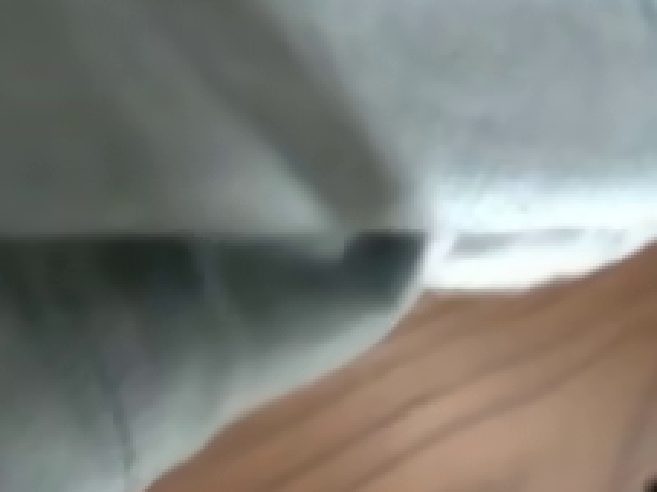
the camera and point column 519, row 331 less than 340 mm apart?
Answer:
yes
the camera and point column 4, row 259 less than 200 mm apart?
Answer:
yes
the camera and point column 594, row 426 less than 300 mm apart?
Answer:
yes
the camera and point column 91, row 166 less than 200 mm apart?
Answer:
yes
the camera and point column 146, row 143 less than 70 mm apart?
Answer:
no
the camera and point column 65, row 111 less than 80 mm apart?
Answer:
no
